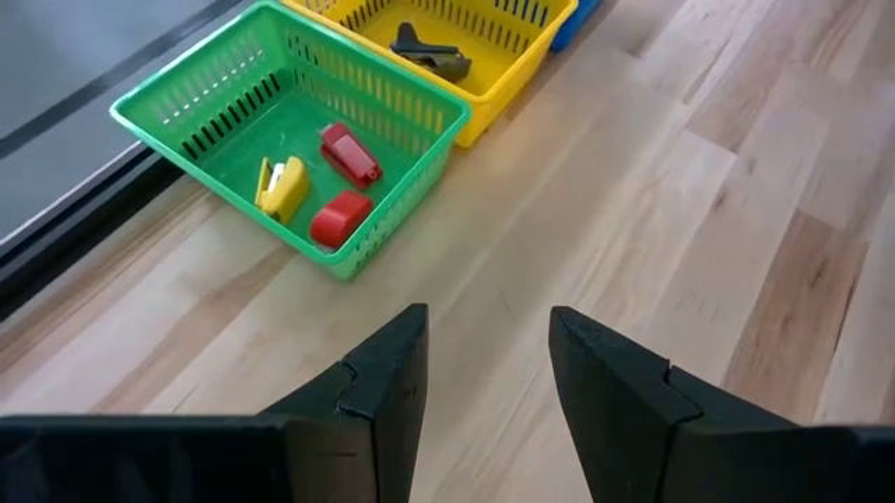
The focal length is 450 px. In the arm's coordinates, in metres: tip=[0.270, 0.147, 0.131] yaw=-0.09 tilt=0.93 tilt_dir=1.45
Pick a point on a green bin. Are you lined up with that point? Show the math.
Green bin: pixel (210, 104)
Spot straight below the gripper: (463, 440)
Gap right in the picture ≈ -0.152 m
Gap up in the picture ≈ 0.177 m
Picture right, in the arm's axes = (cos(yaw), sin(yaw)) = (cos(-0.09), sin(-0.09)) = (0.996, -0.090)
Picture up, in the arm's axes = (-sin(yaw), cos(yaw)) = (0.090, 0.996)
Move = gap right * picture right + gap up * picture up = -0.152 * (0.996, -0.090) + 0.177 * (0.090, 0.996) = (-0.135, 0.190) m
Target = tip + move = (0.270, 0.147) + (-0.135, 0.190) = (0.135, 0.337) m
Distance to move = sqrt((-0.135)^2 + 0.190^2) = 0.233 m
Lined up (within 0.02 m)? 0.233 >= 0.02, so no
